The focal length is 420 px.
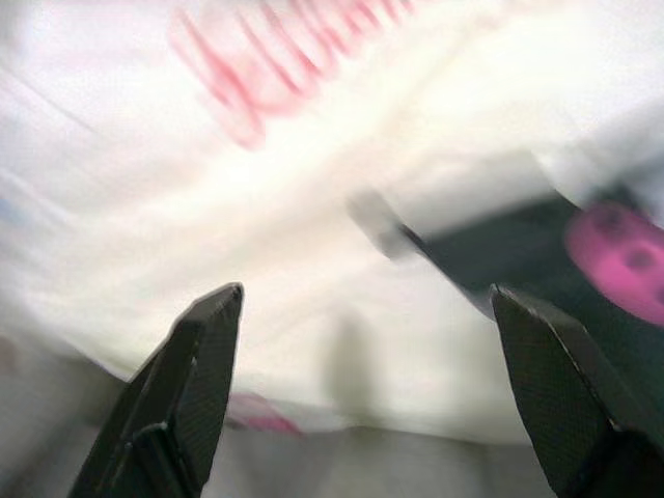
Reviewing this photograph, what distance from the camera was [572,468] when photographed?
71 millimetres

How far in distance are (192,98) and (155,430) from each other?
7.48 inches

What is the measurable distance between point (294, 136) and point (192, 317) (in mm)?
143

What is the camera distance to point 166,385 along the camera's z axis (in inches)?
2.70

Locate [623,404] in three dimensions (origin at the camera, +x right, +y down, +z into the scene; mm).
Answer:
(45, 25, 65)

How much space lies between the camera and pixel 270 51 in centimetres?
21.2

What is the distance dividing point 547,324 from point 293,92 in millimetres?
170

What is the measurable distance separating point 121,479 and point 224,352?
3.5 centimetres

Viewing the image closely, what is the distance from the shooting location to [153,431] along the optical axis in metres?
0.06

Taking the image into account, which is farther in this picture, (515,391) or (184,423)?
(515,391)

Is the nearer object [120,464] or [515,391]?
[120,464]

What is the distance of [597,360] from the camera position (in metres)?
0.07

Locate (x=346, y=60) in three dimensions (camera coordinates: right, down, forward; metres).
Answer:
(0.007, -0.092, 0.209)

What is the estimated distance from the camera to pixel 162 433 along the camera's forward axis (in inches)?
2.45

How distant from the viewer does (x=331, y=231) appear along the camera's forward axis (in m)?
0.21

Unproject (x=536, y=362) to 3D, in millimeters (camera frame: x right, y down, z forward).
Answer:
(41, 23, 83)

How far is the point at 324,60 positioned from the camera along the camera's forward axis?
0.21 meters

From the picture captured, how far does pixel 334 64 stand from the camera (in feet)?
0.69

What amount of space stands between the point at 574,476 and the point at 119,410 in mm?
75
